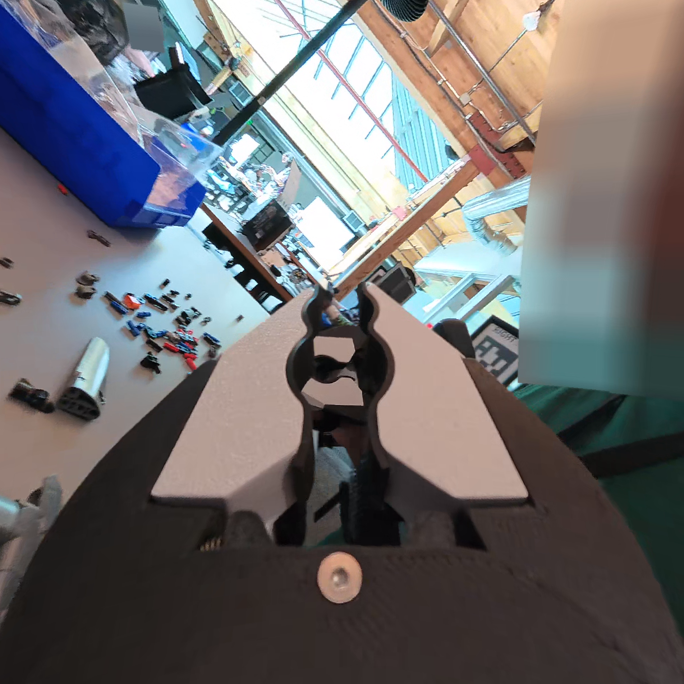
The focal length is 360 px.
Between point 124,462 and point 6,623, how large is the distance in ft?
0.08

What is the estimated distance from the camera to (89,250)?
0.37 meters

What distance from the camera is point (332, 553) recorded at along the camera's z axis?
0.05m

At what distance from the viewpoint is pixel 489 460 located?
0.229ft

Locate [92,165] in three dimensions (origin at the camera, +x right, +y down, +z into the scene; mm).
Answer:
(-297, -212, 424)

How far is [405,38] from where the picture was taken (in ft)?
12.41

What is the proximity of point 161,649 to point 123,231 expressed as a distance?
21.39 inches

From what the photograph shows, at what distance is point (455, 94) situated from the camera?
3.90 metres

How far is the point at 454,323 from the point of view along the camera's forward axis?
302 mm

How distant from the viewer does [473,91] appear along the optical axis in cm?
385.2

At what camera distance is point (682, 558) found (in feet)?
0.67

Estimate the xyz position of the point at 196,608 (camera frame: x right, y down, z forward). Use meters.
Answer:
(-0.019, 0.034, 0.048)

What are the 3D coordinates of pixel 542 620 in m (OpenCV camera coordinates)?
(0.025, 0.035, 0.047)

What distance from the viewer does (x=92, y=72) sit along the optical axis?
413 millimetres

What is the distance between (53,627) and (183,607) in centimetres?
1.8
